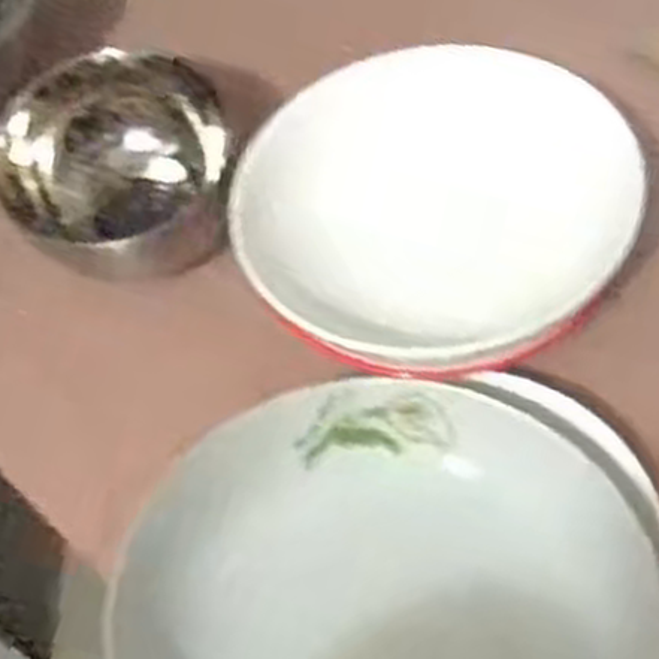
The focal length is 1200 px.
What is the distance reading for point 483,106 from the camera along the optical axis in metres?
0.543

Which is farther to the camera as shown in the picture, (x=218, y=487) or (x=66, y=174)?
(x=66, y=174)

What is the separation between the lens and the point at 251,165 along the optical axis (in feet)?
1.782

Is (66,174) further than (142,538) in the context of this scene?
Yes

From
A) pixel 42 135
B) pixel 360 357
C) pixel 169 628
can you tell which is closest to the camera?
pixel 169 628

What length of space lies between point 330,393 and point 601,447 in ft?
0.381

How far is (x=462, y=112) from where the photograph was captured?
544 millimetres

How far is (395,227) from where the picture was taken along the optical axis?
530mm

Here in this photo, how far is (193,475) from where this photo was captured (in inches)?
18.48

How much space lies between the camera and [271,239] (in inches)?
20.68

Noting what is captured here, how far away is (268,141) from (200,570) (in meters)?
0.198

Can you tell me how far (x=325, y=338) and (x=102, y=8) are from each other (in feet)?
0.910

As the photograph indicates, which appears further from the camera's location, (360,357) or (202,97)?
(202,97)

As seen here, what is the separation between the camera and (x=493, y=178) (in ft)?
1.750

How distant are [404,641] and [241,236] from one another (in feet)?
0.603

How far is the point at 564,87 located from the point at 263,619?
0.270 metres

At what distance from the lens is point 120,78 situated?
22.89 inches

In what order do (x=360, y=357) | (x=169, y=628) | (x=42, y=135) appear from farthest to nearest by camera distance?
(x=42, y=135) → (x=360, y=357) → (x=169, y=628)

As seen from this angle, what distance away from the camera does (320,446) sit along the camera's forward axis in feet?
1.649

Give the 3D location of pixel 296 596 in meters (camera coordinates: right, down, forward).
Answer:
(-0.012, 0.101, 0.461)

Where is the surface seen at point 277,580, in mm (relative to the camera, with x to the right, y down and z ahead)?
(-19, 95, 462)

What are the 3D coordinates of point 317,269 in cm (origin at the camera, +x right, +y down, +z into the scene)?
(-0.5, -2.6, 52.2)

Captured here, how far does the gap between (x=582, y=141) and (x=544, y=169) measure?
0.83 inches
